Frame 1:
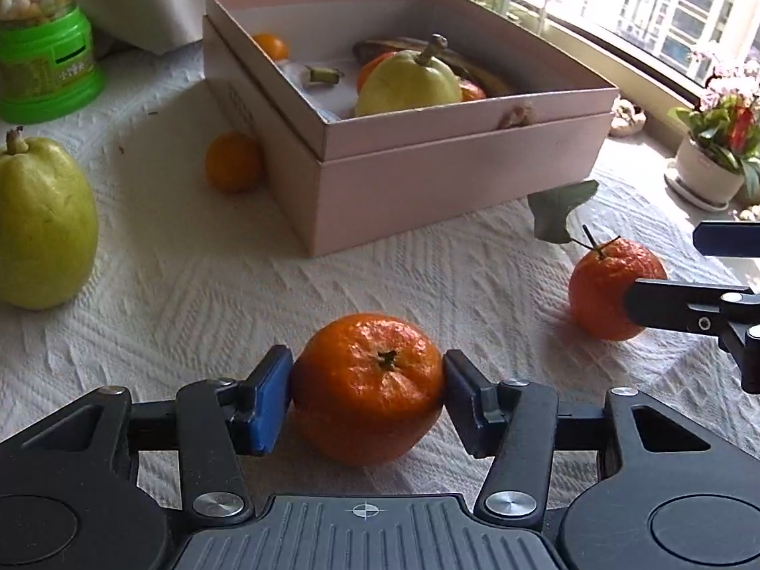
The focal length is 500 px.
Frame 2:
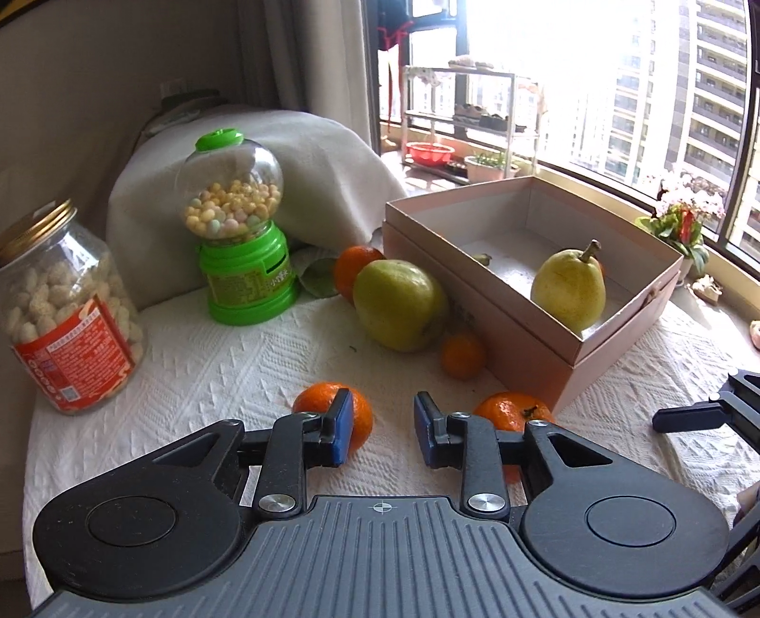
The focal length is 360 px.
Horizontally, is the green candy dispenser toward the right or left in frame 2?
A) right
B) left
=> B) left
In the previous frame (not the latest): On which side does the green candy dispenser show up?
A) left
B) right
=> A) left
